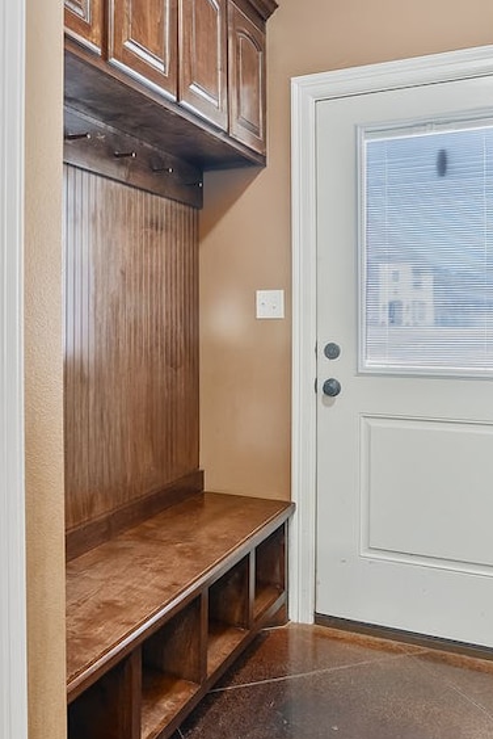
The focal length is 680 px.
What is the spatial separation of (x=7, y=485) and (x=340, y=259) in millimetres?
1892

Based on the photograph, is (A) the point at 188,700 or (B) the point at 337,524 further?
(B) the point at 337,524

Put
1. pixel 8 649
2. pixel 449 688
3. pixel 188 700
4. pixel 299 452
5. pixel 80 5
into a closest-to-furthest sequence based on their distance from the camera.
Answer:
pixel 8 649, pixel 80 5, pixel 188 700, pixel 449 688, pixel 299 452

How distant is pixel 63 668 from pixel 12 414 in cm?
49

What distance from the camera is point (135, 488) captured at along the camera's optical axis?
2474 mm

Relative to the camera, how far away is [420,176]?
8.31 ft

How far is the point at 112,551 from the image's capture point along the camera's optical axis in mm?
2190

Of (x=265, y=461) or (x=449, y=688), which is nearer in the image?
(x=449, y=688)

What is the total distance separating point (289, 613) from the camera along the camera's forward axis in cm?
279

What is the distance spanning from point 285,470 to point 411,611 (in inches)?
26.6

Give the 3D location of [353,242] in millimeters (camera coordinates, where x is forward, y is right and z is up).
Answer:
(2633, 403, 489)

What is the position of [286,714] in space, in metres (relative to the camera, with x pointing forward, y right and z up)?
(2.13, 0.11, -1.02)

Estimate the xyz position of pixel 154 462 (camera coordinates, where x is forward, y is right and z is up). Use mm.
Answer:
(2593, -354, -349)

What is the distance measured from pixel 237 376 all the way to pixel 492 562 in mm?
1153

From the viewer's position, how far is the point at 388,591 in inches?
106

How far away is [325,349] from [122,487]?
95 cm

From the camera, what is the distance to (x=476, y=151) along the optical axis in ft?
8.10

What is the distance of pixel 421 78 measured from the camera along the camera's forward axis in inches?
98.0

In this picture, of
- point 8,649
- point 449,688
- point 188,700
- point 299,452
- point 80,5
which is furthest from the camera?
point 299,452

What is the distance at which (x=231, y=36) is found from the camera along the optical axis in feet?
7.90

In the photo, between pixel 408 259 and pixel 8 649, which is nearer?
pixel 8 649

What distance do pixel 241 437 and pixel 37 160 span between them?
193 centimetres

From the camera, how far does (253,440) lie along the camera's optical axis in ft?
9.41
